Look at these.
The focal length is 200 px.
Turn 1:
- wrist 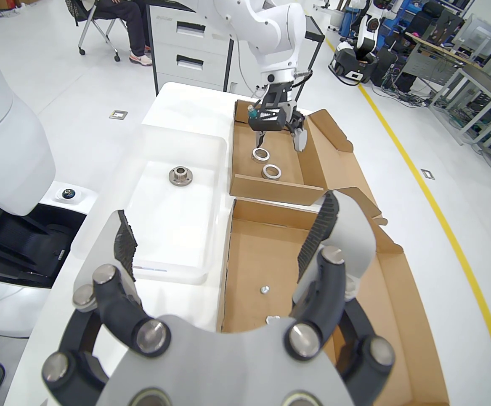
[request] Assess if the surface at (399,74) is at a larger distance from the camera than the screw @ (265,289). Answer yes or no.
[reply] yes
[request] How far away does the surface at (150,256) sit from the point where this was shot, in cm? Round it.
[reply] 36
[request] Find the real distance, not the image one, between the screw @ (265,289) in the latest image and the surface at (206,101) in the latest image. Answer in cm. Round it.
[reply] 63
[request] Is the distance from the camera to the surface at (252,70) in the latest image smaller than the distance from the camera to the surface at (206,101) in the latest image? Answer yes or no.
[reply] no
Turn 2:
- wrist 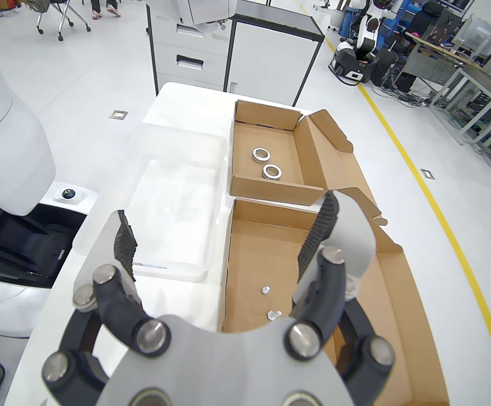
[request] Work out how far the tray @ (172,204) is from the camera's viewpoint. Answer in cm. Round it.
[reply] 43
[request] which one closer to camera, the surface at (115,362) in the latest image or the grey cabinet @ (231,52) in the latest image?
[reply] surface at (115,362) in the latest image
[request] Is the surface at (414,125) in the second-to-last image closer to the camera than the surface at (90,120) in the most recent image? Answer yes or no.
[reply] no
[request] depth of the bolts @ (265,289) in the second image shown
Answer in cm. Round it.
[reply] 37
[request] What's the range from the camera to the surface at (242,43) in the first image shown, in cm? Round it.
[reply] 84
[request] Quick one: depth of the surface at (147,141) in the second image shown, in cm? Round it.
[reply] 45
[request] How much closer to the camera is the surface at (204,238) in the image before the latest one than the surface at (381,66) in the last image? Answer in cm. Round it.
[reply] 267
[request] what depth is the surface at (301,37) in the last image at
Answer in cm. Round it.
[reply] 82
